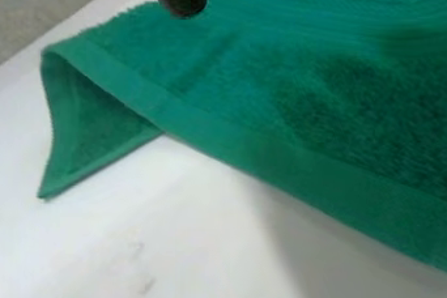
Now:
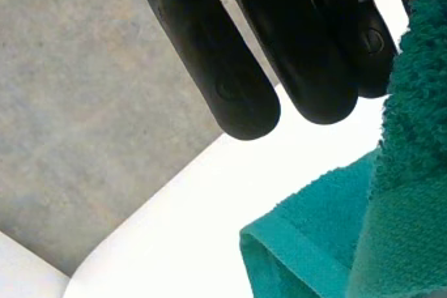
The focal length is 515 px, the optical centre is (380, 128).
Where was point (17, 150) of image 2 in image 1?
out of view
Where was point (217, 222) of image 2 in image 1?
hidden
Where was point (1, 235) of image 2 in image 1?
out of view
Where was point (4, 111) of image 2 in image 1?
out of view
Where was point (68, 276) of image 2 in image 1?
out of view
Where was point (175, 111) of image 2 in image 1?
out of view
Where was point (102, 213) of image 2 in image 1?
out of view
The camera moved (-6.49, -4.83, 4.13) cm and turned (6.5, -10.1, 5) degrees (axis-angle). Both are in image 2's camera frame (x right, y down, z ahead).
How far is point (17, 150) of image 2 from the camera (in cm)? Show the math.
Same point in image 1: out of view, so can't triangulate
Depth ≈ 60.9 cm
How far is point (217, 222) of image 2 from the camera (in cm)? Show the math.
Same point in image 1: hidden, so can't triangulate
Depth ≈ 45.7 cm
